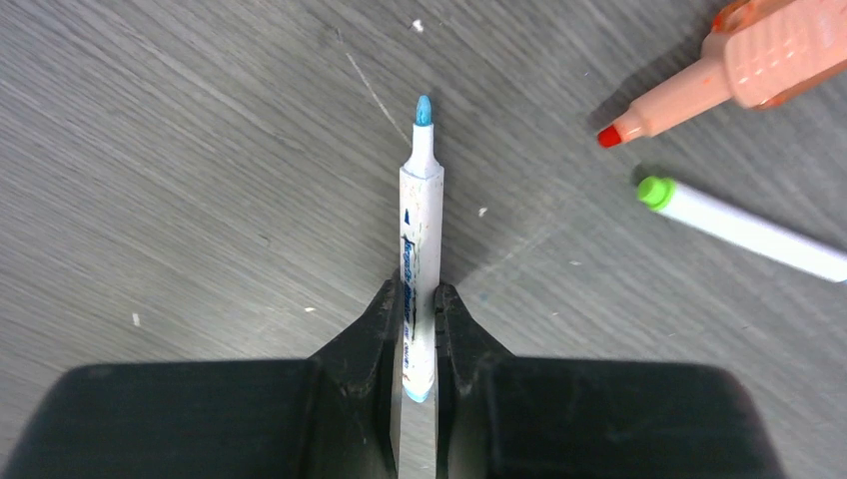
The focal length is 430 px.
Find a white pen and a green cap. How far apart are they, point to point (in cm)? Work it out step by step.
White pen: pixel (422, 172), depth ≈ 11.9 cm
Green cap: pixel (657, 189), depth ≈ 12.0 cm
Offset across the image ≈ 6.6 cm
Depth offset = 12.0 − 11.9 = 0.1 cm
Total distance = √(offset across the image² + depth offset²) = √(6.6² + 0.1²) = 6.6 cm
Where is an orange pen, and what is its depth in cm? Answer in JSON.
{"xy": [774, 45], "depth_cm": 9.5}
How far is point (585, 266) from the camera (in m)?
0.143
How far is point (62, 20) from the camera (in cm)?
11.3
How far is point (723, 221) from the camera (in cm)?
12.5
